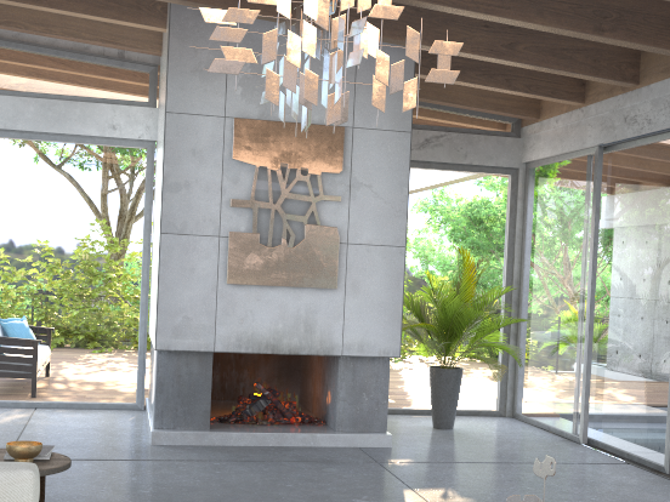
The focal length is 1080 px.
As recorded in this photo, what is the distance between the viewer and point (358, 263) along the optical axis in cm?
904

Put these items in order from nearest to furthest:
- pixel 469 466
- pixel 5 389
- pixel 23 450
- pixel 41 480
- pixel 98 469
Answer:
pixel 23 450 < pixel 41 480 < pixel 98 469 < pixel 469 466 < pixel 5 389

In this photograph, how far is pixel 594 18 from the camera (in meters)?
7.54

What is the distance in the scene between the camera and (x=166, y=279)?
873 cm

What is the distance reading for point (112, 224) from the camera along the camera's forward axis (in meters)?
10.8

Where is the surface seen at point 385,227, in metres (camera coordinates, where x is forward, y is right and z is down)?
(9.08, 0.43, -0.20)

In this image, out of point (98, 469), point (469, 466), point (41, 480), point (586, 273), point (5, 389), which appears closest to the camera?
point (41, 480)

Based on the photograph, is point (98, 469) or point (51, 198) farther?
point (51, 198)

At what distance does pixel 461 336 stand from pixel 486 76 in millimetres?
2427

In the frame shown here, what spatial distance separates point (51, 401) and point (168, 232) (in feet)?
9.46

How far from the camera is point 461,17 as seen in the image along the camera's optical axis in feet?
28.2

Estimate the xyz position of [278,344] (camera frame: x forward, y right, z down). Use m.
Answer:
(8.90, -0.47, 0.78)

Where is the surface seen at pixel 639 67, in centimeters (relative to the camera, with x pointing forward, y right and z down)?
(888, 251, -152)

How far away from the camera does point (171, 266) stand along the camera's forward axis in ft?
28.7

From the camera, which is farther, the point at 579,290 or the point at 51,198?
the point at 51,198

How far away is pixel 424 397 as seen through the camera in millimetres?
11355

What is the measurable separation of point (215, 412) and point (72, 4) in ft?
12.4

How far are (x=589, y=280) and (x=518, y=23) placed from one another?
310 cm

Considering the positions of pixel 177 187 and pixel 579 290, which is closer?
pixel 177 187

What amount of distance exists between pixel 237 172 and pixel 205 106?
1.93 ft

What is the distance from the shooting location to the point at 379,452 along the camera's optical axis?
8774 millimetres

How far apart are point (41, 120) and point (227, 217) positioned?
2.81 metres

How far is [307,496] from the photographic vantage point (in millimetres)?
6941
